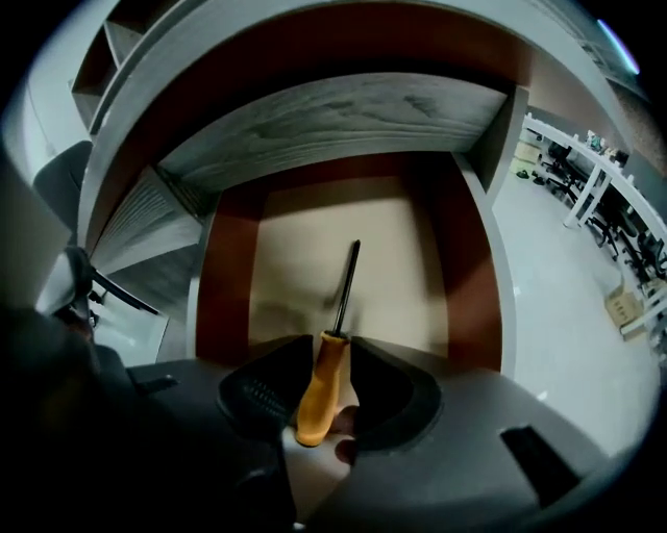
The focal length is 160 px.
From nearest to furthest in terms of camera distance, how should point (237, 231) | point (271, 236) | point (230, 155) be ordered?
point (230, 155) → point (237, 231) → point (271, 236)

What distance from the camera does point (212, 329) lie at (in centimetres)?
9.3

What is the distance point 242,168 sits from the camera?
8.7 centimetres

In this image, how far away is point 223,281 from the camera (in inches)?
4.31

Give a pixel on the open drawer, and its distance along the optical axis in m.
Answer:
(224, 286), 0.110 m

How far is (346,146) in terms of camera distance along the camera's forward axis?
81 millimetres

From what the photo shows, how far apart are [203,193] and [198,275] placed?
66 mm

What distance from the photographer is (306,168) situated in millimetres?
143

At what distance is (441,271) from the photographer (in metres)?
0.12

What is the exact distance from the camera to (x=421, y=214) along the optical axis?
131 millimetres

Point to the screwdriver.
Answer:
(318, 392)

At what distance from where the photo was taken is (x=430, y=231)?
126 millimetres

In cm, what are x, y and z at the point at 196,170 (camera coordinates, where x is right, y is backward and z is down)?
(-8.9, -7.5, -6.0)

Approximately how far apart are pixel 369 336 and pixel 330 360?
3.4 centimetres

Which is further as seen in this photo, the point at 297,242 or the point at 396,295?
the point at 297,242

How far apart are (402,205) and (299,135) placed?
108 mm

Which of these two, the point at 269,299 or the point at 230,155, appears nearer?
the point at 230,155

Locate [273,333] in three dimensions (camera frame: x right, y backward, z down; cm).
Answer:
(-5.2, -12.6, 6.3)

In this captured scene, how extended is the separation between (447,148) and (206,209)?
18.2cm
